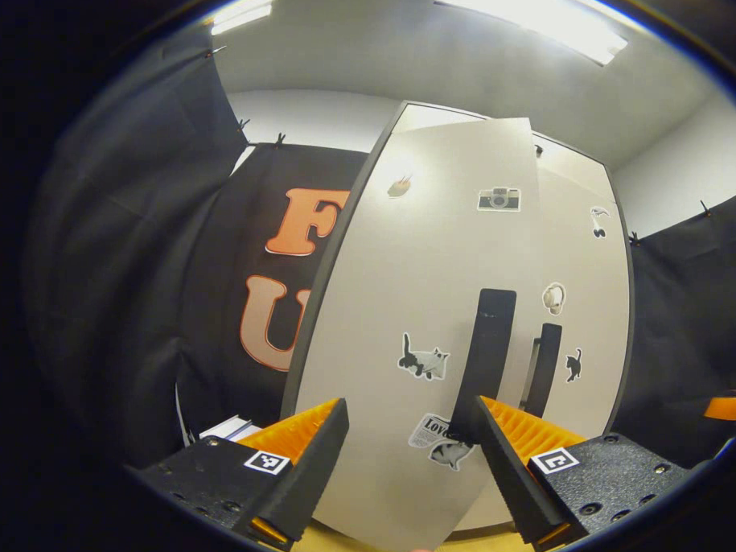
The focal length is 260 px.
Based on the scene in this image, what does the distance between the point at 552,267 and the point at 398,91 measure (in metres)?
2.245

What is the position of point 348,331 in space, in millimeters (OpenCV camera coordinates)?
(-24, 72, 293)

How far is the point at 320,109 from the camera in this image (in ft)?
5.670

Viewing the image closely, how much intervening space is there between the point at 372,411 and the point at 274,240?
0.727 m

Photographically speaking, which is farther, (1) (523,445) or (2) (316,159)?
(2) (316,159)

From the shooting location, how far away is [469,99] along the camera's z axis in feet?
4.860

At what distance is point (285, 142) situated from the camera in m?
1.074

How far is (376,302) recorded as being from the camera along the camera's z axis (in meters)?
0.297

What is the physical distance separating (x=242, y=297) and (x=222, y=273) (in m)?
0.122

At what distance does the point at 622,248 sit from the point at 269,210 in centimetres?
102.8

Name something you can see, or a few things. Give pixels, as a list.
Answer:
- black handle (487, 346)

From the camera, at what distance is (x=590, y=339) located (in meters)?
0.251

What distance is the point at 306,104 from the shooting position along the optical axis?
175.3 cm

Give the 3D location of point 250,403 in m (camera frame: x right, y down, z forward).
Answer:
(-0.407, 0.463, 0.686)

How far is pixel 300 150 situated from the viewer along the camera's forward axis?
3.280 ft

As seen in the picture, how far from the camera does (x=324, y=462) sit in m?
0.091

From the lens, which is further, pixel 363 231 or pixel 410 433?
pixel 363 231

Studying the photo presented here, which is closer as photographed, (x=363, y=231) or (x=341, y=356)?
(x=341, y=356)
